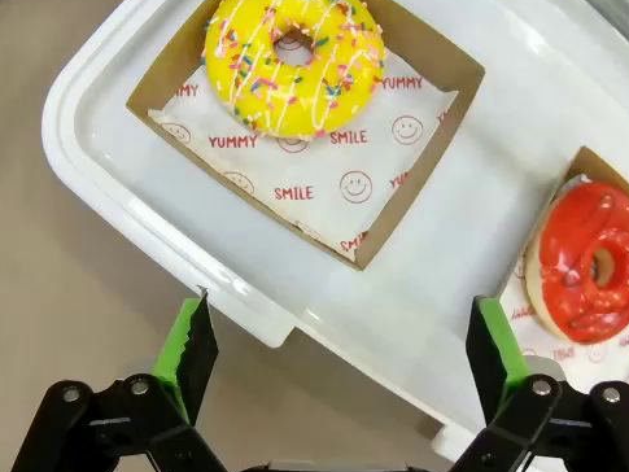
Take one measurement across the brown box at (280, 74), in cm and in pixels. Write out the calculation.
Real size ≈ 15.0 cm
Endpoints: (192, 14), (430, 175)
Size in the image = √((430 - 192)² + (175 - 14)²) = 287 px
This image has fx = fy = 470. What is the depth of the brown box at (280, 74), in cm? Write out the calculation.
Depth = focal length · real size / size in the image = 470 · 15.0 / 287 = 24.6 cm
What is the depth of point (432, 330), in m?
0.245
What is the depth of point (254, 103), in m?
0.220
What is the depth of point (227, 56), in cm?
21.9
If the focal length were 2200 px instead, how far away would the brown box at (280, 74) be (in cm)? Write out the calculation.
Depth = focal length · real size / size in the image = 2200 · 15.0 / 287 = 115.0 cm
